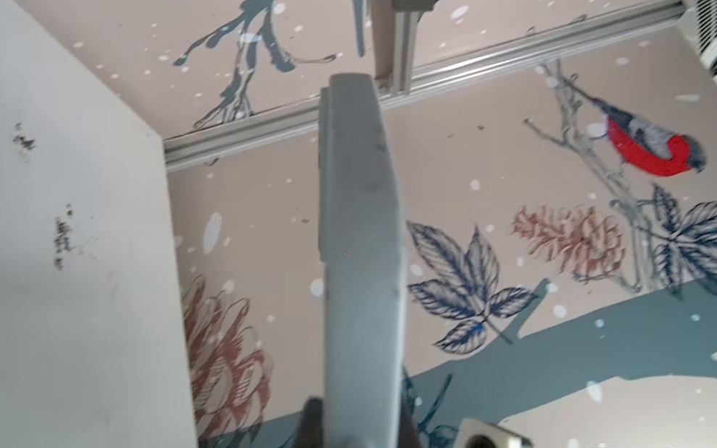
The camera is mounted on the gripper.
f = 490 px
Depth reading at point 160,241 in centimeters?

70.2 centimeters.

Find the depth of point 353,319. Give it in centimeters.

Approximately 7.0 centimeters.

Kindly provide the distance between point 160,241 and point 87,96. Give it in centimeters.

21.9 centimeters

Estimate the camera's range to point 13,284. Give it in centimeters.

Point 13,284 sits about 38.9 centimeters away.

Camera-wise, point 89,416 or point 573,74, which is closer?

Point 89,416, I think.

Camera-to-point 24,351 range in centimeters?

Close to 39.1 centimeters.

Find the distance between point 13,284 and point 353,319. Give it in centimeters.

Looks like 41.8 centimeters.

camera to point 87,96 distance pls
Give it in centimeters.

It's 56.1 centimeters away.

